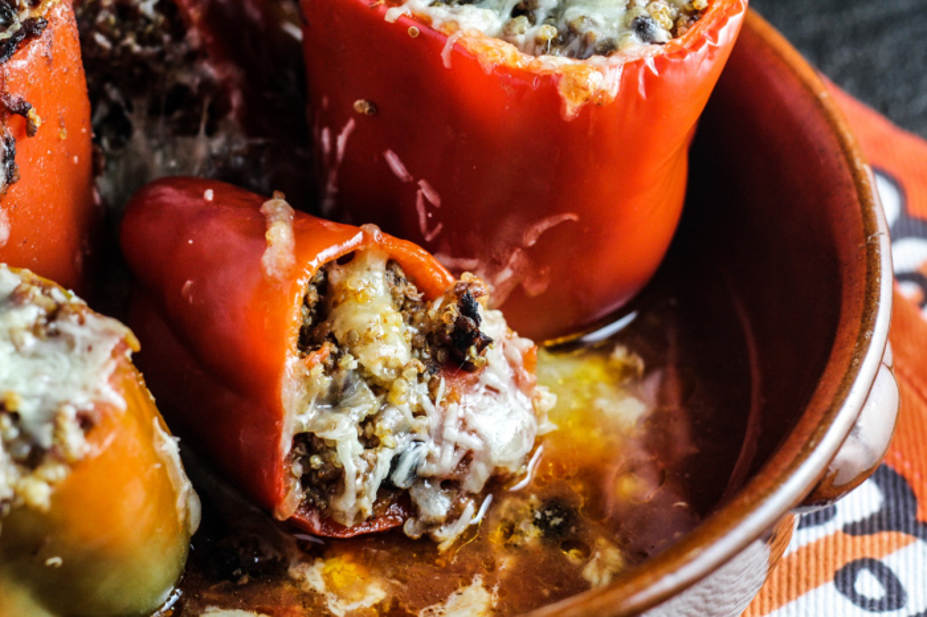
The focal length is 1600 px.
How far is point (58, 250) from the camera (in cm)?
35.3
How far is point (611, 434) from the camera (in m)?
0.375
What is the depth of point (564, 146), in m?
0.351
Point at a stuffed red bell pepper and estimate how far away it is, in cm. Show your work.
Location: (325, 362)
Endpoints: (122, 231), (515, 473)
Size in the image = √((515 − 122)² + (473 − 231)²) = 462 px
Physical size ≈ 9.8 cm
Distance from the camera = focal length × physical size / size in the image = 1600 × 9.8 / 462 = 33.9 cm
